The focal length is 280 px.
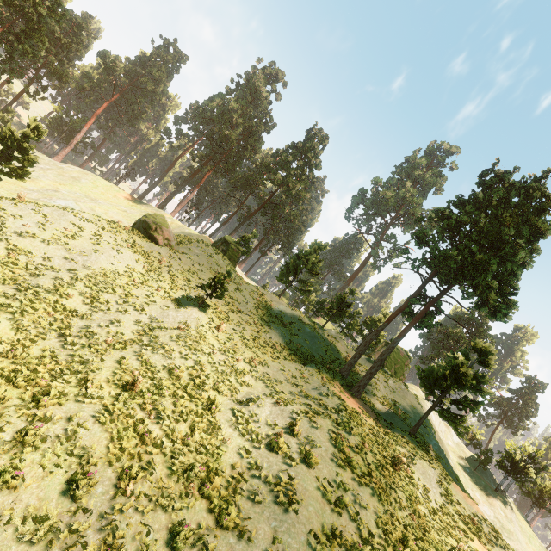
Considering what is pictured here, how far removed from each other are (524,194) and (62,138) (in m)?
77.7

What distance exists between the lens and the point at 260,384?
16359mm

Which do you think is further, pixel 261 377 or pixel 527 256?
pixel 527 256

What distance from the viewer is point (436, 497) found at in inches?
605

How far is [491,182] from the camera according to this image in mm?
23797

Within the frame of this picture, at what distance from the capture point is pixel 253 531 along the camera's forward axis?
8.23 m

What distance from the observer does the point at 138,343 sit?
14.9 meters

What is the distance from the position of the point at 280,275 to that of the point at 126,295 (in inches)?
792

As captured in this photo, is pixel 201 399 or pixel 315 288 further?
pixel 315 288

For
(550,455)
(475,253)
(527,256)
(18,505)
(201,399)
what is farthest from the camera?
(550,455)

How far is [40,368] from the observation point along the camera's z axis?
1065 centimetres

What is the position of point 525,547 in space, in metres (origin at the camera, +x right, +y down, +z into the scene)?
(24.71, 26.92, 27.22)

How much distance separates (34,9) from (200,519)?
5642 centimetres

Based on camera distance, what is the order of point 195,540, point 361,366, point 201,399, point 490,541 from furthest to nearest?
1. point 361,366
2. point 490,541
3. point 201,399
4. point 195,540

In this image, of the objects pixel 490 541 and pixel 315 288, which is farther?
pixel 315 288

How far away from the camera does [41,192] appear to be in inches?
1437

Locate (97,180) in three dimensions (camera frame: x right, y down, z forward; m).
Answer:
(-32.85, -17.58, 50.91)

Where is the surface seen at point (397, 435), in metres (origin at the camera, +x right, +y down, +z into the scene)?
(8.25, 10.81, 18.66)

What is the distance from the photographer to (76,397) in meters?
10.0

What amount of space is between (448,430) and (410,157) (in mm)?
58408

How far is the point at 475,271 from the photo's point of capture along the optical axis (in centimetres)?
2075

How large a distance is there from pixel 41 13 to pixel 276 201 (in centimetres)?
4282

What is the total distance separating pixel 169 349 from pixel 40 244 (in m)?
11.3
